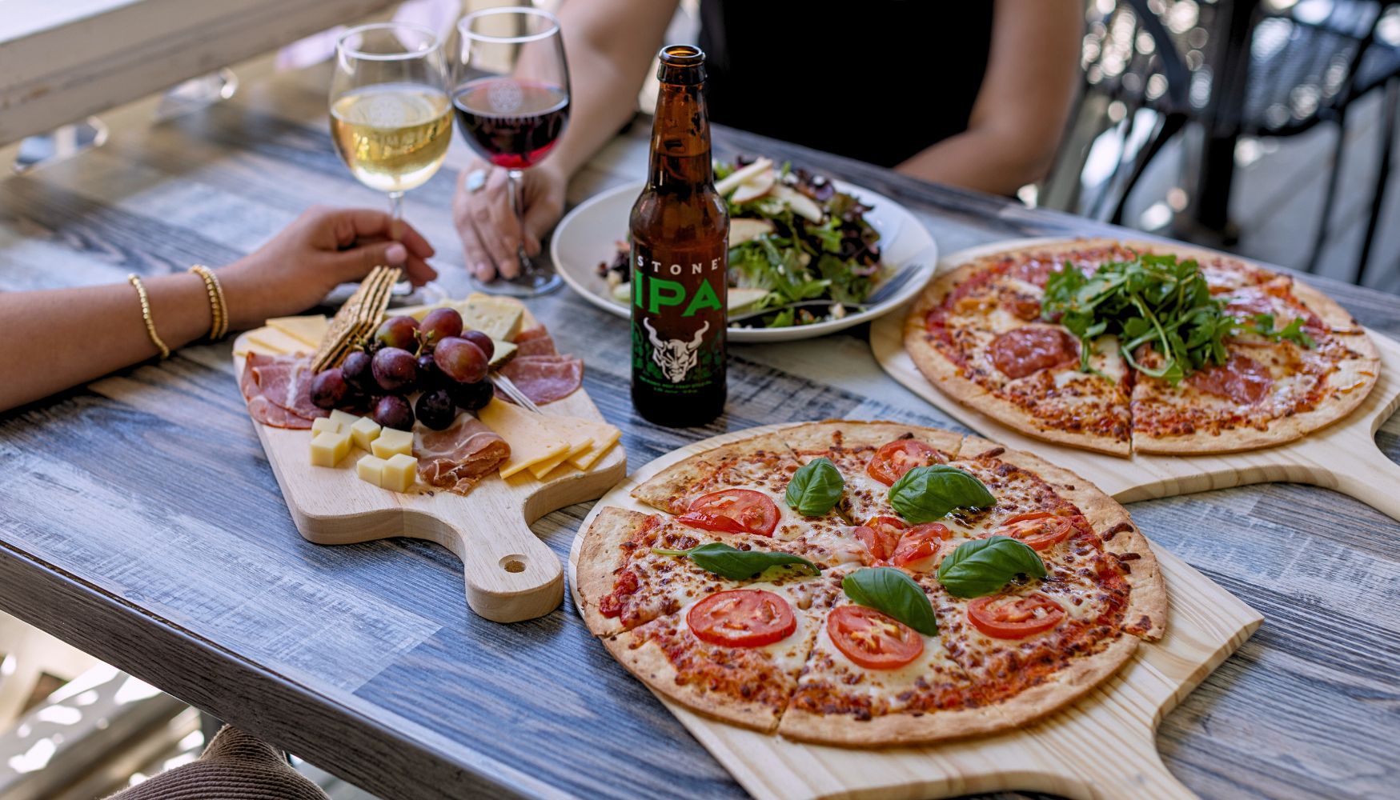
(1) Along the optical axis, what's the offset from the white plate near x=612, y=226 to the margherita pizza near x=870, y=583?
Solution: -383 millimetres
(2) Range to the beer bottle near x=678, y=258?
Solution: 1005 millimetres
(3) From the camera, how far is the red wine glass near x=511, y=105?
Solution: 1175 millimetres
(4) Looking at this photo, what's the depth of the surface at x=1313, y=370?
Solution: 1127 millimetres
